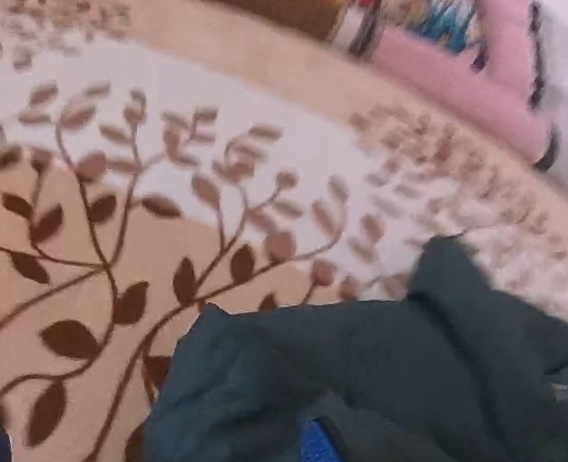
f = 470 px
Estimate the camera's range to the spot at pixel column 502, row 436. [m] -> 0.215 m
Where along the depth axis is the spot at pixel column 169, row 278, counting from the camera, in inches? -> 9.0 in
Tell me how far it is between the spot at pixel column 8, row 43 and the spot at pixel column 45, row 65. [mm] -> 63 mm
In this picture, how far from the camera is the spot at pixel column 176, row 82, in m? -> 0.406 m
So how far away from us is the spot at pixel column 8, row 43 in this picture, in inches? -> 14.3 in
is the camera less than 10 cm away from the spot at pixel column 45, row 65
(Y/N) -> N
